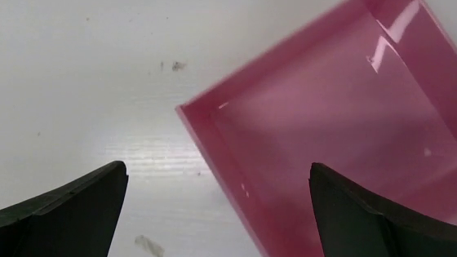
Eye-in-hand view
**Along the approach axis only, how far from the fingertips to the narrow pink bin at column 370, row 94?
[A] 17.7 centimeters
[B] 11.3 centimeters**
[B]

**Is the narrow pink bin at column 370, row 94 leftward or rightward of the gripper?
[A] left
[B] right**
[B]

